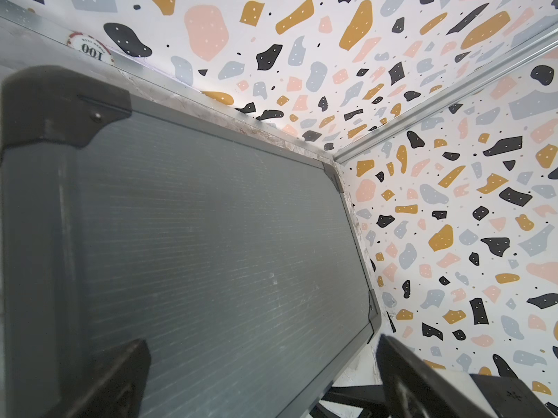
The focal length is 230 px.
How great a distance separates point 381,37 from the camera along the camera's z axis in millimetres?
369

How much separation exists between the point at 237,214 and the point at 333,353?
13.4cm

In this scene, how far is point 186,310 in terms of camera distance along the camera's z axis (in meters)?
0.110

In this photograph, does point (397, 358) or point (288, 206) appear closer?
point (397, 358)

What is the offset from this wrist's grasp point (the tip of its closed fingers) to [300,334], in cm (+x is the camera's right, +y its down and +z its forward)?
(2.2, 3.1, 7.5)

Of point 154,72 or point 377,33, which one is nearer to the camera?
point 154,72

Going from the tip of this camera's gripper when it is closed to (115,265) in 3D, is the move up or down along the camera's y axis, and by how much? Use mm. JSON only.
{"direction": "up", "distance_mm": 32}

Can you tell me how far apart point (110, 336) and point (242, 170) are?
0.124m

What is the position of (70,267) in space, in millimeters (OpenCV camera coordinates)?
(-78, 21, 82)

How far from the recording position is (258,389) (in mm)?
128

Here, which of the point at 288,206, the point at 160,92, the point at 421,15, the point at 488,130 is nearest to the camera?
the point at 288,206

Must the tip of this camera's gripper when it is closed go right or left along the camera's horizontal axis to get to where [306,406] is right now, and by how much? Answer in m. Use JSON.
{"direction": "right", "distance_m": 0.025}

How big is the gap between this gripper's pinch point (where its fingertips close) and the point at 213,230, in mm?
70

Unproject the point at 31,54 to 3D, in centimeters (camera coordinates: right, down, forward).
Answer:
(-20.0, -11.7, 18.0)

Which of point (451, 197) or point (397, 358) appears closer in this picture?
point (397, 358)

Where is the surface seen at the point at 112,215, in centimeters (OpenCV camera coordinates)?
(-7.4, 0.3, 9.8)

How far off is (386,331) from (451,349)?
0.522 feet

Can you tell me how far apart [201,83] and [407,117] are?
492 mm

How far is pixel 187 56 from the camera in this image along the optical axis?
29.9cm

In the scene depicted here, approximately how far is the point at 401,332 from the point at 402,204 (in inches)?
12.06

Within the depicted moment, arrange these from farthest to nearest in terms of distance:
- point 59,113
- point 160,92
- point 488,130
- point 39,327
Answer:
point 488,130, point 160,92, point 59,113, point 39,327

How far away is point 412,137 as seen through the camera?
2.011 ft

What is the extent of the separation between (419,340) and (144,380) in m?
0.688

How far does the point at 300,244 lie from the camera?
0.676ft

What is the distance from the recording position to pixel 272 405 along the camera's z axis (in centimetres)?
13.1

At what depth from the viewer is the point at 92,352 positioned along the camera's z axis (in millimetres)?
79

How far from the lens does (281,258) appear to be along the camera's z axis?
0.180 meters
